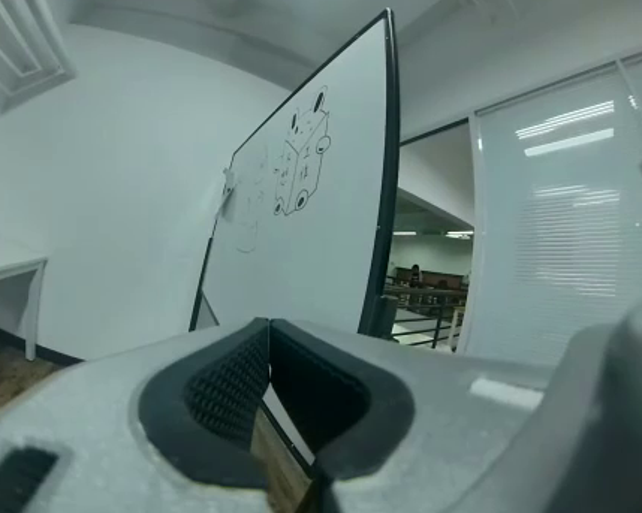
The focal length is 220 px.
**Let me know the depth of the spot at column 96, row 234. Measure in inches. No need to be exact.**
about 38 in

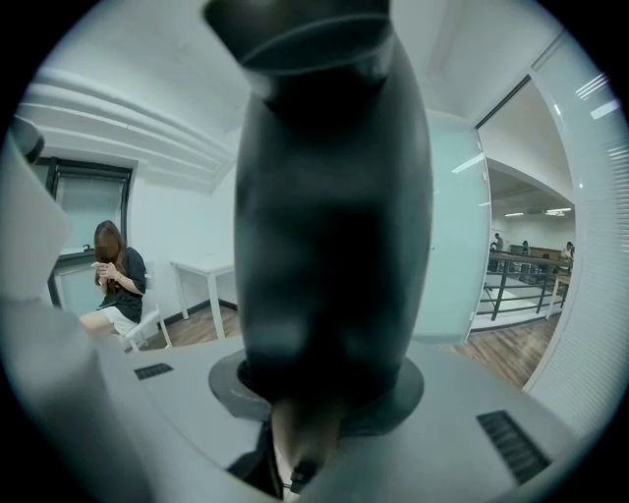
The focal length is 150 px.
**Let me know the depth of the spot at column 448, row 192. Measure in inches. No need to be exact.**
about 39 in

